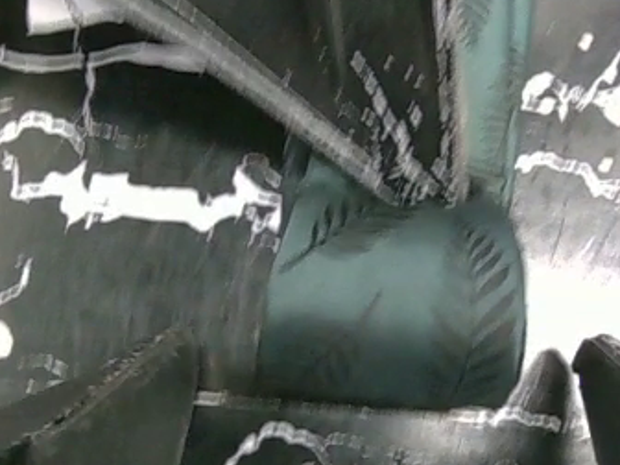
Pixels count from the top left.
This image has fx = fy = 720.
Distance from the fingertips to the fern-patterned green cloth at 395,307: 0.026 m.
